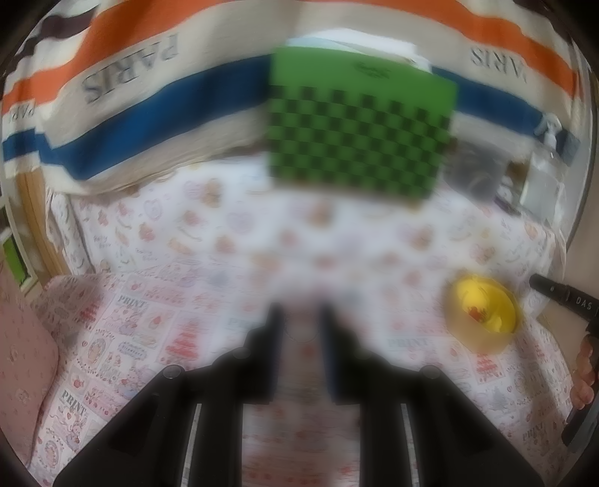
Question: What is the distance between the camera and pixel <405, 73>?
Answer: 14.2 centimetres

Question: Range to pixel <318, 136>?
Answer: 19.1 centimetres

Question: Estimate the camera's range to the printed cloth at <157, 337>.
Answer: 20.6 centimetres

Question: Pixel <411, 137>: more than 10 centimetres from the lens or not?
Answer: Yes

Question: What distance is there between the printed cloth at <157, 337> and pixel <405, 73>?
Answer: 36.1 centimetres

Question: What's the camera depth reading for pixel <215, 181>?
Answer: 24.9 centimetres

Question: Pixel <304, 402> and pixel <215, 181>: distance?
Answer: 25.0 centimetres

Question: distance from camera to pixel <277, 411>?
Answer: 15.9 centimetres

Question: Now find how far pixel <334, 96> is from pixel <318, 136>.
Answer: 4.1 centimetres

